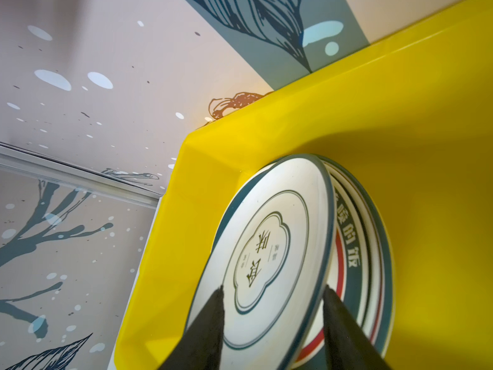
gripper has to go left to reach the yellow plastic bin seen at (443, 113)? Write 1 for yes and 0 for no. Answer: 0
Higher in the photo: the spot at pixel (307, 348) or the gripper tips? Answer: the gripper tips
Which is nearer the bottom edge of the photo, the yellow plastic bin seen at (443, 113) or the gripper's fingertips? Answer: the gripper's fingertips
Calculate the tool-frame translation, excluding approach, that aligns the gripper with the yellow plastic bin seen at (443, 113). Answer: right 108 mm / up 61 mm
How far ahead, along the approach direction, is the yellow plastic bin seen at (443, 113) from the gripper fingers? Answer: 73 mm
